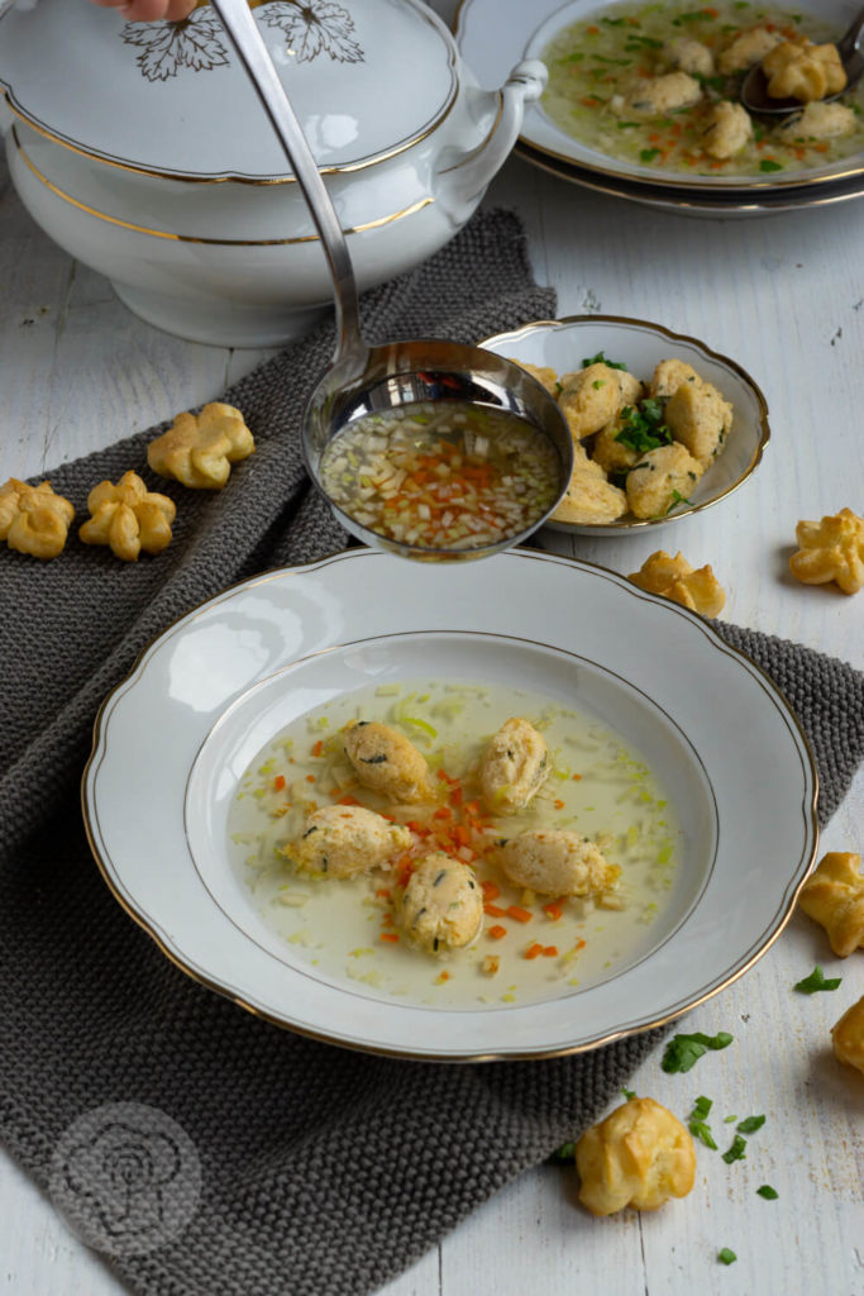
**Question:** Does the small scalloped bowl seen at 643,362 fit in 0.049 meters of space side to side? True or false?
**Answer:** False.

**Question:** How far is it from the bowl with dumplings seen at 641,419 over to the small scalloped bowl seen at 643,362?
**Answer:** Approx. 0.047 meters.

**Question:** Checking: how far is the tureen handle seen at 496,143 from my camera right now?
**Answer:** Approx. 0.842 meters.

**Question:** depth from camera for the gold-rimmed plate seen at 450,643
**Answer:** Approx. 0.765 meters.

**Question:** Can u tell how long the tureen handle seen at 496,143 is
**Answer:** Approx. 0.073 meters.

**Question:** what is distance of the bowl with dumplings seen at 641,419 to the camera
**Answer:** Approx. 0.841 meters.

**Question:** length the gold-rimmed plate seen at 450,643 please
**Answer:** Approx. 0.250 meters.

